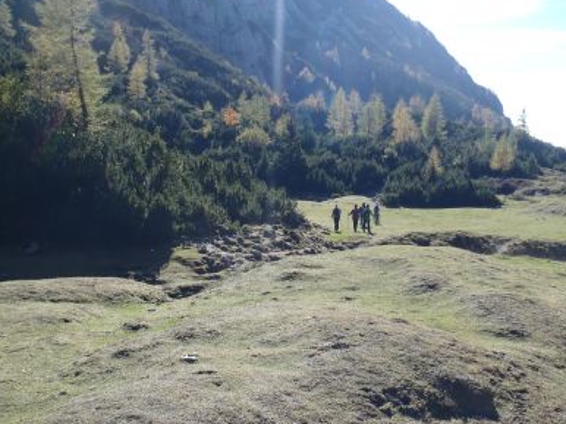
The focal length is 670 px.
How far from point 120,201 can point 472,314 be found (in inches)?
1059

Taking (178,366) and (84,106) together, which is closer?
(178,366)

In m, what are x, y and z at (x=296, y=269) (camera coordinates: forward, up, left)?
(38.93, -3.35, -0.84)

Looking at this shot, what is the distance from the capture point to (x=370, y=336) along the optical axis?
24.4m

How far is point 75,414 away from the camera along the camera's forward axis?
1932 centimetres

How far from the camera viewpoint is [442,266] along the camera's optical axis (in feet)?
125

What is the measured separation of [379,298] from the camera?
33257 mm

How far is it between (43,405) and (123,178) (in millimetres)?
29048

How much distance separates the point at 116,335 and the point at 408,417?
571 inches

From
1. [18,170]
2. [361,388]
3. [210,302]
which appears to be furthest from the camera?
[18,170]

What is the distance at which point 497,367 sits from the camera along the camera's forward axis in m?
23.2

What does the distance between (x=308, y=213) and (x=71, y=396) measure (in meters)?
55.1

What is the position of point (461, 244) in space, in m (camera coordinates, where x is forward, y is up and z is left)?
(58.08, -2.88, -15.85)

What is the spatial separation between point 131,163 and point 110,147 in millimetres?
2002

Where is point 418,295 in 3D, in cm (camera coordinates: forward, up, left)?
(3355, -428, -694)

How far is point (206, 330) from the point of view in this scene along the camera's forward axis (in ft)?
89.1

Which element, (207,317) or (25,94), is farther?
(25,94)

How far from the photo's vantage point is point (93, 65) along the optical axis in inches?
2494

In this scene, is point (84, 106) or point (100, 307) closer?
point (100, 307)

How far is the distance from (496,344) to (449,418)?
7.18 meters

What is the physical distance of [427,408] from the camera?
20422 mm

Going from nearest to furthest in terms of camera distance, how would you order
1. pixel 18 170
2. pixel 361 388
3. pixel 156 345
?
pixel 361 388 < pixel 156 345 < pixel 18 170

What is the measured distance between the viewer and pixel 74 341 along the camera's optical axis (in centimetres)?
2834
